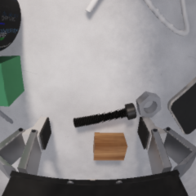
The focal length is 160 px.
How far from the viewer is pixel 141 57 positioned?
15.8 cm

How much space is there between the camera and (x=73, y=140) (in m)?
0.20

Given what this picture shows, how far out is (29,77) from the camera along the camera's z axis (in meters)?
0.16

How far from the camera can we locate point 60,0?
0.422 ft

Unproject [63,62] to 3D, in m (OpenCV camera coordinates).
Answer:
(-0.037, -0.037, 0.156)

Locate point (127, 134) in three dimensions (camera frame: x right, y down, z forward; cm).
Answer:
(3.9, 4.9, 20.0)

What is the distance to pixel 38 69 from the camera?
158 millimetres

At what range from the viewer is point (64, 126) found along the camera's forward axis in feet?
0.62

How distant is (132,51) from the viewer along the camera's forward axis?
0.15 m

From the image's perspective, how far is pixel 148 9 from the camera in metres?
0.14

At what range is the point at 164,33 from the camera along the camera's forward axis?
0.485ft
